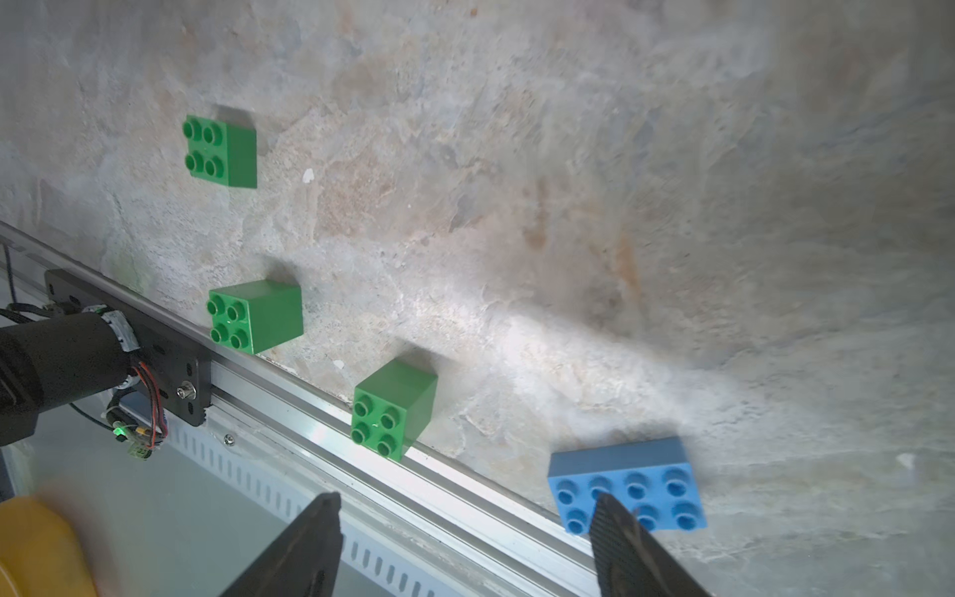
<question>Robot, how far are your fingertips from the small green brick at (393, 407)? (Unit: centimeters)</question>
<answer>approx. 8.6 cm</answer>
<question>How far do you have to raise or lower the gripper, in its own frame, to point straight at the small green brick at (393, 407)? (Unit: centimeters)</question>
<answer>2.9 cm down</answer>
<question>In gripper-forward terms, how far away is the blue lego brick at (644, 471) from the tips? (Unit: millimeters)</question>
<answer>approx. 46 mm</answer>
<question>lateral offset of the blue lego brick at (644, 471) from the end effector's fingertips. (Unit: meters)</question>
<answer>0.082 m to the right</answer>
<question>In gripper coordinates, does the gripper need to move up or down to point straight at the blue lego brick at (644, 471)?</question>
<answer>down</answer>
